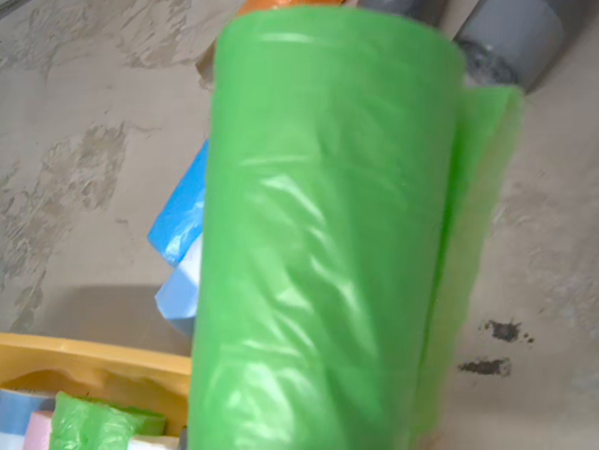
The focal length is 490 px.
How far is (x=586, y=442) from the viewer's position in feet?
0.668

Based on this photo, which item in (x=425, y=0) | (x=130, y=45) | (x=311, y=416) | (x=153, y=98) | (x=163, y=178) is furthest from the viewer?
(x=130, y=45)

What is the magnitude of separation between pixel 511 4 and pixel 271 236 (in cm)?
21.5

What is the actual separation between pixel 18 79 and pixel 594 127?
0.644 meters

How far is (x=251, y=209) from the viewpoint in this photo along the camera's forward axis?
0.275 feet

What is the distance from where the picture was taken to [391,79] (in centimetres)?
8.5

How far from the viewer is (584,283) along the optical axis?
0.227 metres

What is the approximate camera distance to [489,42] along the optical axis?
245mm

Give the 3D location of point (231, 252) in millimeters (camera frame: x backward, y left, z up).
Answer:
(-84, 12, -5)

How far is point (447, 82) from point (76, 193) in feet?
1.508

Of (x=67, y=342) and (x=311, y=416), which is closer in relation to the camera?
(x=311, y=416)

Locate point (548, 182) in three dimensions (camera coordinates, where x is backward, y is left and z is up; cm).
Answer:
(-25.1, -12.2, 1.8)

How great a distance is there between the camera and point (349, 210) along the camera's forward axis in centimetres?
8.1

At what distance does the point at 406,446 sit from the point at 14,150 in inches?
24.49

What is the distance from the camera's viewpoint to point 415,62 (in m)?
0.086

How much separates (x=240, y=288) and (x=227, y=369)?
1.3cm

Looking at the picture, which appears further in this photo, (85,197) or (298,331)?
(85,197)

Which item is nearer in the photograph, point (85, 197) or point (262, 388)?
point (262, 388)

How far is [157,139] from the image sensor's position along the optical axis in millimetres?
434

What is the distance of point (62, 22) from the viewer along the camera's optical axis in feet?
2.011

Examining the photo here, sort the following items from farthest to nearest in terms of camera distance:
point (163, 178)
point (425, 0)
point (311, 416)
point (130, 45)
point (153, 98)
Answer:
point (130, 45) → point (153, 98) → point (163, 178) → point (425, 0) → point (311, 416)

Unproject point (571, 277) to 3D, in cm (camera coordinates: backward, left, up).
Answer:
(-23.0, -12.5, -2.4)
